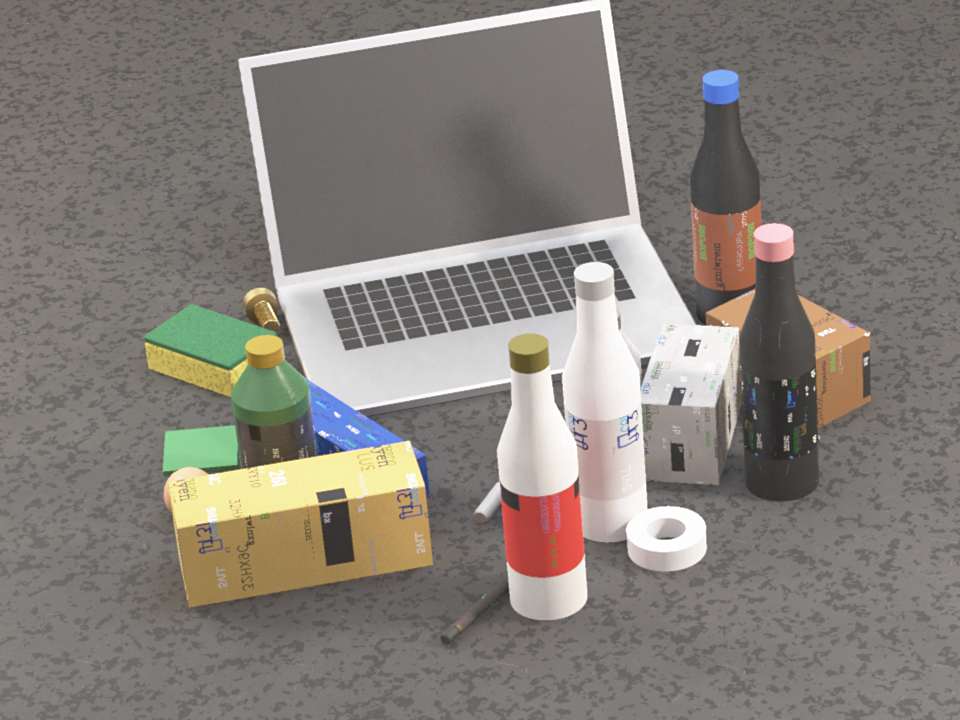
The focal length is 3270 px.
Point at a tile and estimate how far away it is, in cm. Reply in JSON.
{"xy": [201, 450], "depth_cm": 275.3}
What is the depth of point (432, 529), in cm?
263.5
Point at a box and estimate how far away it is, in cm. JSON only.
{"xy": [690, 403], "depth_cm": 262.4}
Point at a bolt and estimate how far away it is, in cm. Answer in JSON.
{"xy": [262, 308], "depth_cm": 291.4}
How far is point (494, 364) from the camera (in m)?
2.822
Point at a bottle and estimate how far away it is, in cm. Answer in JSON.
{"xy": [778, 377], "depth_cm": 256.9}
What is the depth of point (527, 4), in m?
3.463
